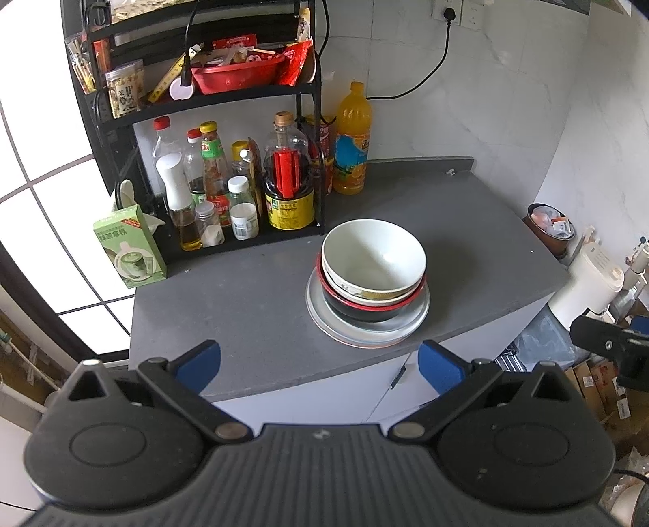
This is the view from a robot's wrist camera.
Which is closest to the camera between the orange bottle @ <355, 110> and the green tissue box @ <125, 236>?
green tissue box
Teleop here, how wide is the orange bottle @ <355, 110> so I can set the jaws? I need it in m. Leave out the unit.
0.074
